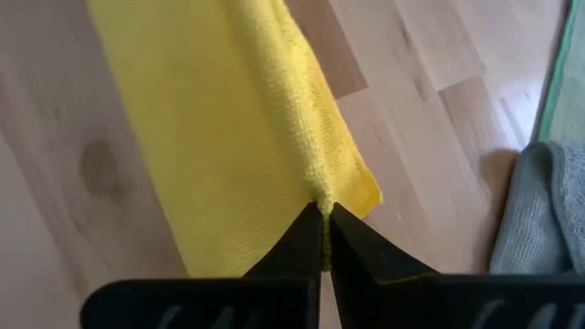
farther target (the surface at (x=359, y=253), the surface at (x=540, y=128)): The surface at (x=540, y=128).
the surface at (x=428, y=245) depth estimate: 17.9 centimeters.
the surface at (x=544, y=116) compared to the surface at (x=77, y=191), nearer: The surface at (x=77, y=191).
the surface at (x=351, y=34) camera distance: 18.5 centimeters.
